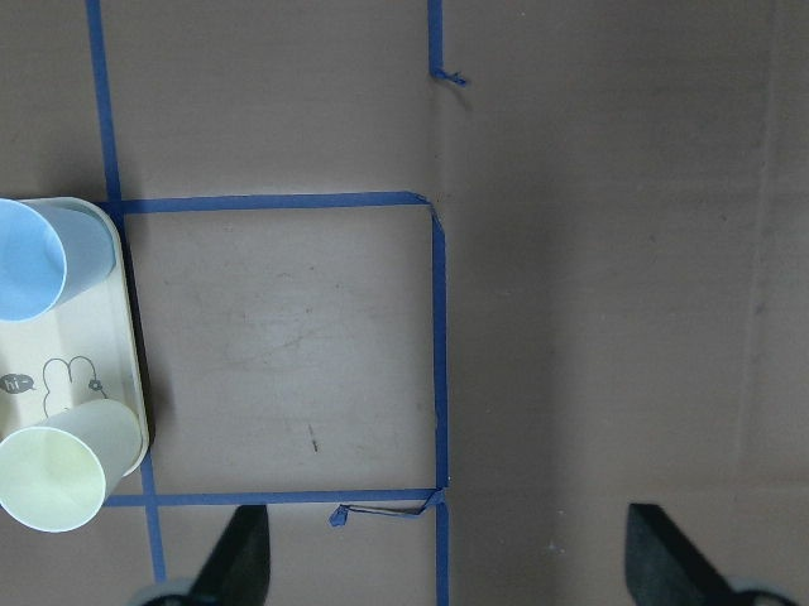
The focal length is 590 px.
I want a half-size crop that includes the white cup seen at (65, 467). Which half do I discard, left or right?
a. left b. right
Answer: b. right
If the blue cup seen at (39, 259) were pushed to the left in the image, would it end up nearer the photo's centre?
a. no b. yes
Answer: a. no
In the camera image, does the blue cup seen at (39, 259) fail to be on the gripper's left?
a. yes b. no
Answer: b. no
